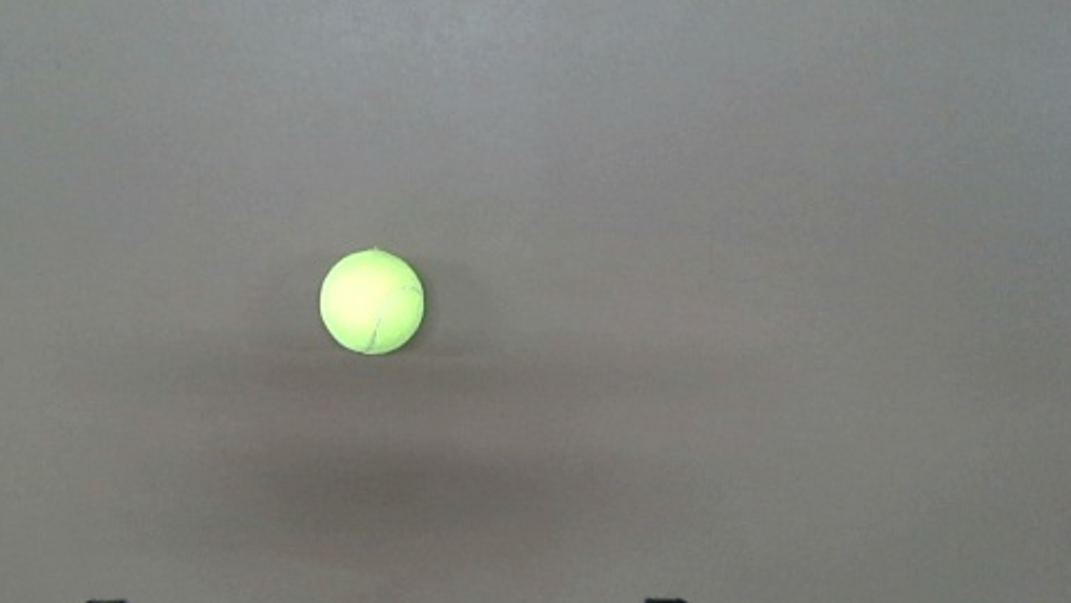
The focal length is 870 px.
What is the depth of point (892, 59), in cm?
55.3
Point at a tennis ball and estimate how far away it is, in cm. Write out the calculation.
Location: (373, 301)
Edges: (371, 249), (371, 355)
Size in the image = 355 - 249 = 106 px
True size ~ 6.6 cm
Depth = focal length * true size / size in the image = 870 * 6.6 / 106 = 54.2 cm
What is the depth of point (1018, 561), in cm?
61.4
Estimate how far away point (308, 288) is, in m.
0.585
